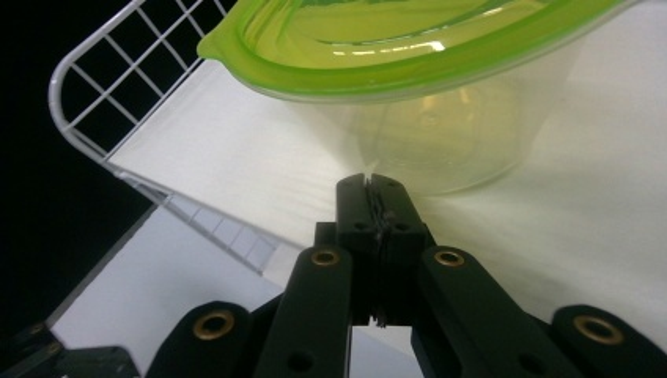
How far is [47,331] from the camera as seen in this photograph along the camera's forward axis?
0.689 feet

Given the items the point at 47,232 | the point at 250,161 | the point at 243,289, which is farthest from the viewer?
the point at 47,232

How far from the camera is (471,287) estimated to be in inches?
2.40

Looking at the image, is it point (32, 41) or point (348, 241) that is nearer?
point (348, 241)

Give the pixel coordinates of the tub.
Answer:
(452,134)

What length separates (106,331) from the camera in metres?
0.39

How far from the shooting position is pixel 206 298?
14.47 inches

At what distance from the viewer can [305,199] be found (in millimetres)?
139

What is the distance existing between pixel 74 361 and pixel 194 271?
0.20 metres

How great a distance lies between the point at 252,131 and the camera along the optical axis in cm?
18.0

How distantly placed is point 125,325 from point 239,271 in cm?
15.0

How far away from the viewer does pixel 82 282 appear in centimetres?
111.3

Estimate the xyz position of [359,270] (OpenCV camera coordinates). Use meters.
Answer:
(0.006, 0.018, 0.077)

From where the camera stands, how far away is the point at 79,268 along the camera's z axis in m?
1.07

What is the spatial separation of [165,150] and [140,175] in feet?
0.06

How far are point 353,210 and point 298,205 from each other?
58mm

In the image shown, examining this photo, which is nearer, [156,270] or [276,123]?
[276,123]

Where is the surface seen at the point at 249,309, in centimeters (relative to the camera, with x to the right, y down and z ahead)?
(-8.4, 12.1, 34.2)
